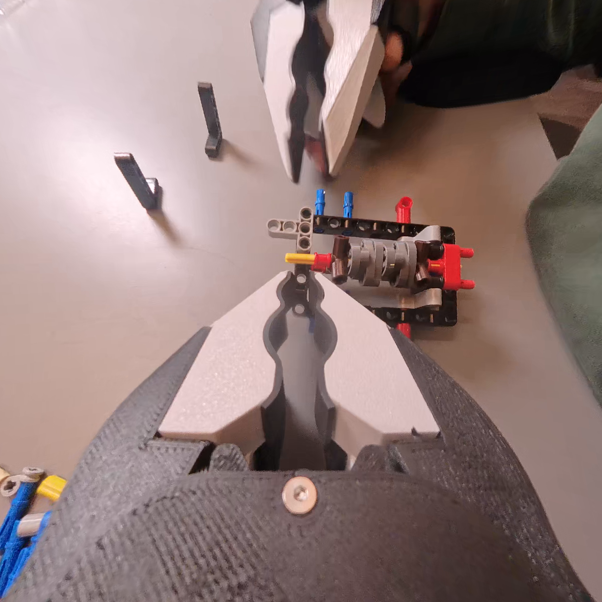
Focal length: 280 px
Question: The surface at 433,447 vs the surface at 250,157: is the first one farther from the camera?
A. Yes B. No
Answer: B

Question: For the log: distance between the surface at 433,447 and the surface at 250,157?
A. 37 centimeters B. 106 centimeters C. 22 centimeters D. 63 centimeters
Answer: C

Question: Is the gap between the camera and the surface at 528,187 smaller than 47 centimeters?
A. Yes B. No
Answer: A

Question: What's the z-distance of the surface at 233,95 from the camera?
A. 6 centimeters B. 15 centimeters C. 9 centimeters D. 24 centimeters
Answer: D

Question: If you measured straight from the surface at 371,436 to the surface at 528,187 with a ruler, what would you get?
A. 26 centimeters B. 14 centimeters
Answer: A

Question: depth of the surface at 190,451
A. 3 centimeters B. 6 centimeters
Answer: B

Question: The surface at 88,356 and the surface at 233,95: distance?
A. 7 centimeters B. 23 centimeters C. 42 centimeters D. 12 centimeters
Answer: B

